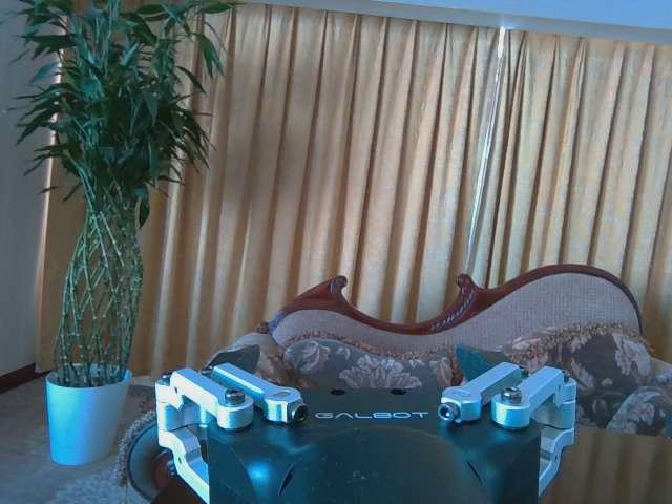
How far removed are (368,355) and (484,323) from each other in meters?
0.570

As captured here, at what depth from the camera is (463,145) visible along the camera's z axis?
2355 mm

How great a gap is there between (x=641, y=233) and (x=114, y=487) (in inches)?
114.07

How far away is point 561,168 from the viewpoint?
2.380 meters

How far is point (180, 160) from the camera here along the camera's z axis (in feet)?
7.173

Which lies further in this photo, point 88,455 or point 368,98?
point 368,98

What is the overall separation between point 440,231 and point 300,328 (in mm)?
1047

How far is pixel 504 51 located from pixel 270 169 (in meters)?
1.501

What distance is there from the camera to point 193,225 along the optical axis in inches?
96.72

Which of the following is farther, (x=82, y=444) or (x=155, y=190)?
(x=155, y=190)

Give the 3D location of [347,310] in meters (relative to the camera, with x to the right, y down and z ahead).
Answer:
(0.043, 0.241, 1.890)

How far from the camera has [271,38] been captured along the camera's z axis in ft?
7.835

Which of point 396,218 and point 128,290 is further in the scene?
point 396,218

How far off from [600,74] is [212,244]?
2.450m

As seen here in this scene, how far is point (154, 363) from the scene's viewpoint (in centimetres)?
250.0

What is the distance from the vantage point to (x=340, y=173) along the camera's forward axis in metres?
2.409

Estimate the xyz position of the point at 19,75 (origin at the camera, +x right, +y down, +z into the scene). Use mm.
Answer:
(-1672, -959, 2160)

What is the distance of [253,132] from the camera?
242.0 cm

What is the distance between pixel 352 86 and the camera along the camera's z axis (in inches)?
93.90

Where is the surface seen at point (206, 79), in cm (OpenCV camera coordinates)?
(-76.8, -104.3, 241.0)

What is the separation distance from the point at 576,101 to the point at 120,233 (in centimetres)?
252.0
